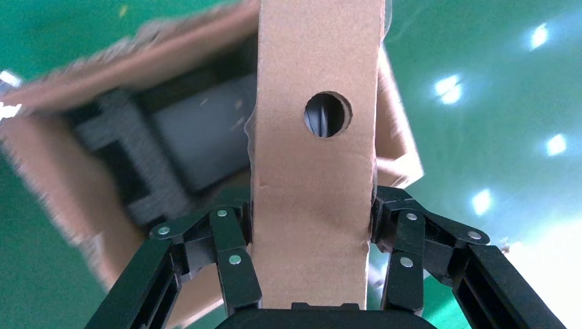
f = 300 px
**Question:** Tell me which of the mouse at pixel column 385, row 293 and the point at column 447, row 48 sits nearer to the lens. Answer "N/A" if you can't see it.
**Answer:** N/A

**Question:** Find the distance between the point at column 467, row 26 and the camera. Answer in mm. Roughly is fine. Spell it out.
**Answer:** six hundred forty-four millimetres

